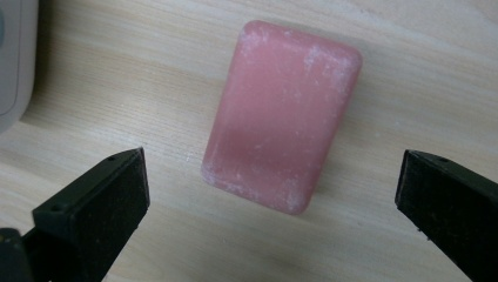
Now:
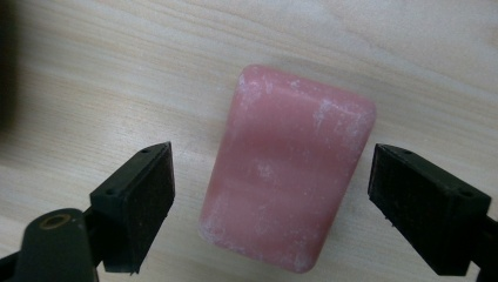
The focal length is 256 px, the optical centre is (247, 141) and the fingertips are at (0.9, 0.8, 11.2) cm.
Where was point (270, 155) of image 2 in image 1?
[265, 97]
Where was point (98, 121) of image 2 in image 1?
[117, 84]
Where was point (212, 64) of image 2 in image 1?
[218, 29]
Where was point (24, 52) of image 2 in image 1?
[57, 22]
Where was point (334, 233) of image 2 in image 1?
[329, 189]
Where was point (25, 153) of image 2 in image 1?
[52, 113]
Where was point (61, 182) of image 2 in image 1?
[82, 141]
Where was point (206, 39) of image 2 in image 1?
[214, 8]
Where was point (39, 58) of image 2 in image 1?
[69, 27]
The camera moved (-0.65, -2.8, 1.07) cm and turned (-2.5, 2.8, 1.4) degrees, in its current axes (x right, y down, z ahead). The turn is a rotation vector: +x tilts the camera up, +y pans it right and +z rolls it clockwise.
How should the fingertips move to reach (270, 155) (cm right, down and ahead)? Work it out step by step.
In image 1: (265, 97)
Lens distortion: small
Without the rotation = (265, 97) rotated by (2.5, -2.8, -1.4) degrees = (251, 85)
Parallax in y = 85 - 155 = -70 px
Pixels from centre = 85 - 141 = -56 px
Depth = (focal length * move down - pixels from centre * move ahead) / parallax = (256 * (-2.8) - (-56) * 1.07) / (-70) = (-716.8 - (-59.92)) / (-70) = -656.88 / (-70) = 9.4 cm
Right of the camera = (x - centre x) * depth / focal length = (270 - 247) * 9.4 / 256 = 0.8 cm
Down from the camera = (y - centre y) * depth / focal length = (155 - 141) * 9.4 / 256 = 0.5 cm
Offset = (right, down, depth) - fingertips = (0.8, 0.5, 9.4) - (0.9, 0.8, 11.2) = (-0.1, -0.3, -1.8) cm
Between the fingers? yes
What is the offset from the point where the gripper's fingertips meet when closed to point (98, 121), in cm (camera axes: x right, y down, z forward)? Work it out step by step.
In image 1: (117, 84)
Lens distortion: small
Without the rotation = (117, 84) rotated by (2.5, -2.8, -1.4) degrees = (98, 74)
Parallax in y = 74 - 121 = -47 px
Pixels from centre = 74 - 141 = -67 px
Depth = (focal length * move down - pixels from centre * move ahead) / parallax = (256 * (-2.8) - (-67) * 1.07) / (-47) = (-716.8 - (-71.69)) / (-47) = -645.11 / (-47) = 13.7 cm
Right of the camera = (x - centre x) * depth / focal length = (98 - 247) * 13.7 / 256 = -8.0 cm
Down from the camera = (y - centre y) * depth / focal length = (121 - 141) * 13.7 / 256 = -1.1 cm
Offset = (right, down, depth) - fingertips = (-8.0, -1.1, 13.7) - (0.9, 0.8, 11.2) = (-8.9, -1.9, 2.5) cm
Between the fingers? no
